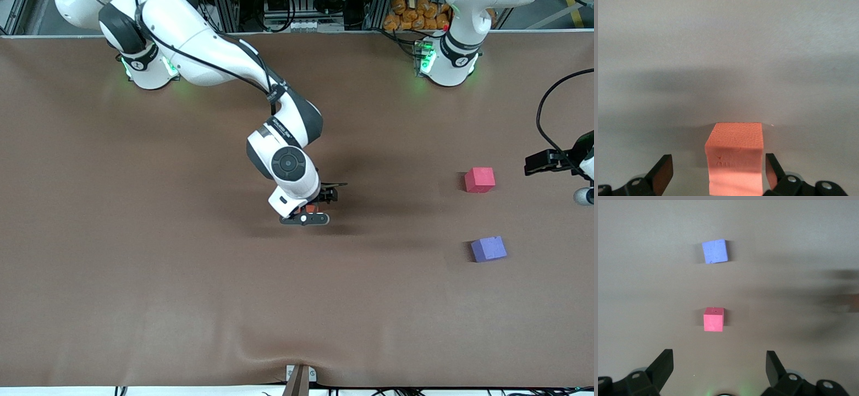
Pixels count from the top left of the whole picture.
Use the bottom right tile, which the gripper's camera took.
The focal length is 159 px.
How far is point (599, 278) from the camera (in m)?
0.522
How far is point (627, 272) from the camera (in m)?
0.514
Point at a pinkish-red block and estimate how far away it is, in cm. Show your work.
Pixel: (713, 320)
Opposite edges: (713, 307), (713, 331)
Size in the image = 331 - 307 = 24 px
Actual size ≈ 8.1 cm
Distance = focal length * actual size / size in the image = 159 * 8.1 / 24 = 53.7 cm
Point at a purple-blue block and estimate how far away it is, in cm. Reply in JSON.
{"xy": [716, 251], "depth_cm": 43.3}
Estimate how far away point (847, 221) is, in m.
0.455
